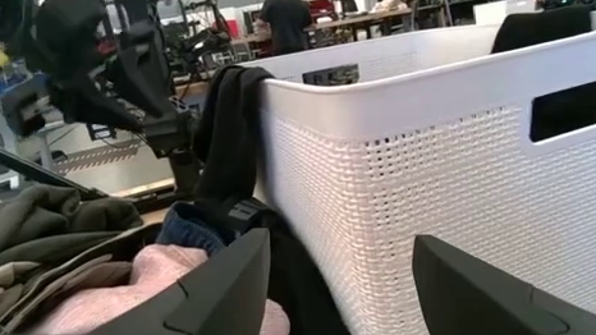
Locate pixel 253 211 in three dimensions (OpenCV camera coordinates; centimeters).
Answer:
(-3.4, 3.4, 31.6)

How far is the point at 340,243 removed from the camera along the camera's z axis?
21.7 centimetres

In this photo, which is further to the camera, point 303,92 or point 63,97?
point 63,97

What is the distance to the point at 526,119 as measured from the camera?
0.191 metres

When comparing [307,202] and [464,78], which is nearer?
[464,78]

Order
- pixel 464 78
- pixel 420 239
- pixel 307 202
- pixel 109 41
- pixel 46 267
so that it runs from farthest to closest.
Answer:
pixel 109 41 > pixel 46 267 > pixel 307 202 > pixel 464 78 > pixel 420 239

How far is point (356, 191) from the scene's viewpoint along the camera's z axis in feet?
0.605

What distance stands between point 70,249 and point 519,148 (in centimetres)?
35.3

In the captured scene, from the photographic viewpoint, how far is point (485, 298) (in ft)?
0.232

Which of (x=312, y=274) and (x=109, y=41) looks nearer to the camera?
(x=312, y=274)

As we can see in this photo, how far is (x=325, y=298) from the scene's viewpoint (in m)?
0.270

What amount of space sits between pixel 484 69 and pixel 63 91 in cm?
40.6

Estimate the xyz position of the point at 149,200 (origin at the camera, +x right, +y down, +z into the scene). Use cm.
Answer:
(-26.3, 5.8, 73.0)

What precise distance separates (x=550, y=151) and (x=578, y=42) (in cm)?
5.1

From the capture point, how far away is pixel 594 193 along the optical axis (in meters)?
0.225

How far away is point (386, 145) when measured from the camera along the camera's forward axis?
6.82 inches

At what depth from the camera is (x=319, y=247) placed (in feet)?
0.848

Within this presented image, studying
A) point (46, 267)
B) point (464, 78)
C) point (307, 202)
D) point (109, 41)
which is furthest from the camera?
point (109, 41)

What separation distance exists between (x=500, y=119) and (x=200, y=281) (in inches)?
6.37

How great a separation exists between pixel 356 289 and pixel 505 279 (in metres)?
0.145

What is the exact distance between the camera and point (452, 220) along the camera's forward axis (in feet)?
0.651

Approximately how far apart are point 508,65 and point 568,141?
6.2cm

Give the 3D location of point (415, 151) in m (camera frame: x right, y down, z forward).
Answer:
(0.050, -0.007, 0.178)
